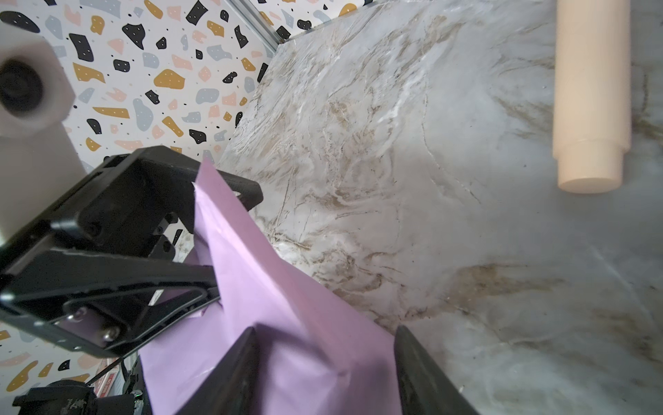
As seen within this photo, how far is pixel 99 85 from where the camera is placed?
48.6 cm

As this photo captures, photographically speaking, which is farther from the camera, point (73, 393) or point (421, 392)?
point (73, 393)

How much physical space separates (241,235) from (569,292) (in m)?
0.183

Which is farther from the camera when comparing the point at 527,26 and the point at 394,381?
the point at 527,26

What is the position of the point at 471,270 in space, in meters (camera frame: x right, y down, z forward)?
(0.105, 0.044, 0.168)

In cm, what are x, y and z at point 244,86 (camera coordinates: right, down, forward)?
(-23.2, -31.4, 65.7)

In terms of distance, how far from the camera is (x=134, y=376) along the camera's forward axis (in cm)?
42.0

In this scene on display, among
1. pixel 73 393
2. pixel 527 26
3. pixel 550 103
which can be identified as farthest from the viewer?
pixel 73 393

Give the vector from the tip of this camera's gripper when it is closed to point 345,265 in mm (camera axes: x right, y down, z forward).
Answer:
(20, 8, 144)

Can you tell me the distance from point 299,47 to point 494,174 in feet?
1.674

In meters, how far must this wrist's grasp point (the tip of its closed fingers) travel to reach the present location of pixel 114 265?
0.096

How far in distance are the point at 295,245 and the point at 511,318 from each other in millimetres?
218

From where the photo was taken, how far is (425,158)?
0.225 meters

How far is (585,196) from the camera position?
0.145 m

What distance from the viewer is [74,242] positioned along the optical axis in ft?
0.400

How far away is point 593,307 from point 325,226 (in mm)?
211

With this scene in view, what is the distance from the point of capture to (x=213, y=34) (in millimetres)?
582

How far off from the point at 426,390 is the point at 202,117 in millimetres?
706

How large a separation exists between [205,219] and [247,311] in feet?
0.125

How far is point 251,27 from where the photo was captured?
0.628 metres

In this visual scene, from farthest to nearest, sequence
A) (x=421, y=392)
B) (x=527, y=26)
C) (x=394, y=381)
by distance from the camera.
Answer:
(x=527, y=26)
(x=394, y=381)
(x=421, y=392)

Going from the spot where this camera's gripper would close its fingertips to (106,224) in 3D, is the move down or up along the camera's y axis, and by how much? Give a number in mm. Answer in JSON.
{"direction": "up", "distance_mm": 40}

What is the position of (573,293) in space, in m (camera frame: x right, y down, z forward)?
(0.142, 0.047, 0.133)

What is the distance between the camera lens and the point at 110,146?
1.704 feet

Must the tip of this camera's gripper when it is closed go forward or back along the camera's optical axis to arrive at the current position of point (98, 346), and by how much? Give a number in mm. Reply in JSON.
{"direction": "forward", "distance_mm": 21}

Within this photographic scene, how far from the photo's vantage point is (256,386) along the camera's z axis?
85 mm

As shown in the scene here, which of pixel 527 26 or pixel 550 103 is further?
pixel 527 26
